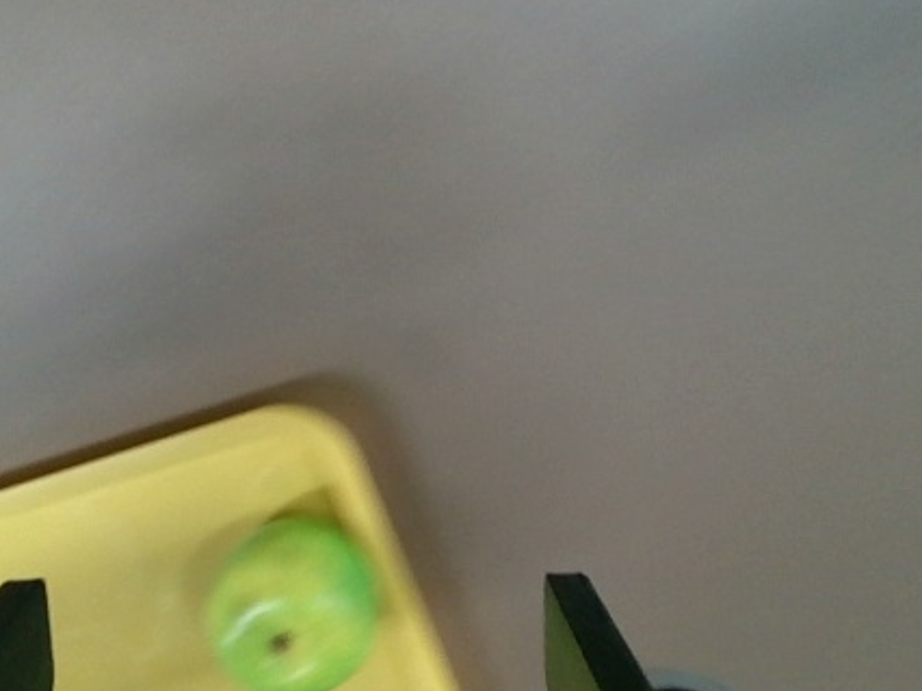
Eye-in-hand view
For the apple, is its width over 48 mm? Yep
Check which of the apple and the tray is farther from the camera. tray
